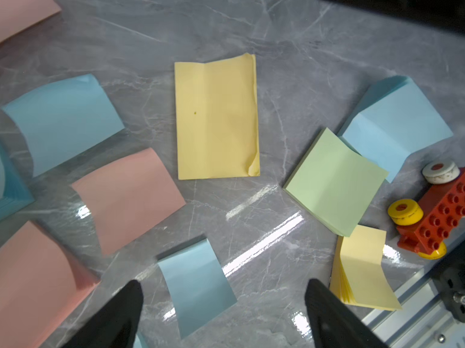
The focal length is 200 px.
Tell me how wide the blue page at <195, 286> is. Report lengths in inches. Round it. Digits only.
2
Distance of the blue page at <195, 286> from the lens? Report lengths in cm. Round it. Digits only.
19
